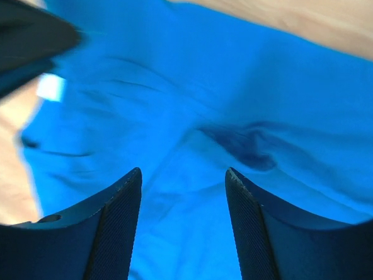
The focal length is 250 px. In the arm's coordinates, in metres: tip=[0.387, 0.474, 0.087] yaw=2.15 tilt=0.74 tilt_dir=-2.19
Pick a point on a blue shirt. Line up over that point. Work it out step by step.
Blue shirt: pixel (302, 86)
Going straight down, the gripper lands at: (206, 154)
Gap right in the image ≈ 0.069 m
Gap up in the image ≈ 0.054 m
Image right, in the arm's axes = (cos(yaw), sin(yaw)) = (cos(2.15), sin(2.15)) = (-0.547, 0.837)
Image up, in the arm's axes = (-sin(yaw), cos(yaw)) = (-0.837, -0.547)
Move = gap right * image right + gap up * image up = 0.069 * (-0.547, 0.837) + 0.054 * (-0.837, -0.547) = (-0.083, 0.028) m
Target = tip + move = (0.387, 0.474) + (-0.083, 0.028) = (0.304, 0.502) m
Distance to move = sqrt((-0.083)^2 + 0.028^2) = 0.088 m
Lined up before the move (within 0.02 m)? 0.088 >= 0.02, so no
